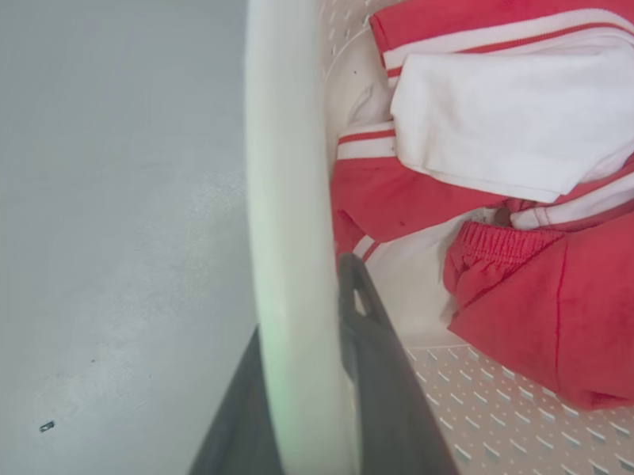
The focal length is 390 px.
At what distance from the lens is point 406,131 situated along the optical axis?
0.628 feet

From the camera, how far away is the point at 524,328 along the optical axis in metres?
0.197

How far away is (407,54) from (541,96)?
6.6 centimetres

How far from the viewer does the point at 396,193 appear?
0.210 m

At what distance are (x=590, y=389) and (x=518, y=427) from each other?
0.040 m

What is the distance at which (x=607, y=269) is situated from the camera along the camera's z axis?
0.570 feet

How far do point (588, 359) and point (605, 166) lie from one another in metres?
0.097

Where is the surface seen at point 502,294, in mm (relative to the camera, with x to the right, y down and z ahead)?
(103, 31, 207)

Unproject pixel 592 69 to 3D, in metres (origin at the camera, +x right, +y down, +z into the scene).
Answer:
(0.128, -0.079, 0.169)

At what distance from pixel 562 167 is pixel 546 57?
0.174 feet

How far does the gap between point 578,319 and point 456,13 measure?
0.159m

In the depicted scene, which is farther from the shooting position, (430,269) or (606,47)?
(430,269)

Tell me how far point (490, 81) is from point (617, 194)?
8.7cm

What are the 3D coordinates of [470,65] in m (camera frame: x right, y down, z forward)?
(0.072, -0.081, 0.175)

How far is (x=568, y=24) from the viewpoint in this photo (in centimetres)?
17.2

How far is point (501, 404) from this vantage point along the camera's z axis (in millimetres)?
199

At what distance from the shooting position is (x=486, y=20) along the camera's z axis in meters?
0.176

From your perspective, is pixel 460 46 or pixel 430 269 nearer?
pixel 460 46

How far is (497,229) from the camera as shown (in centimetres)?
20.9

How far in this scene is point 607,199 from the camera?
0.184 metres
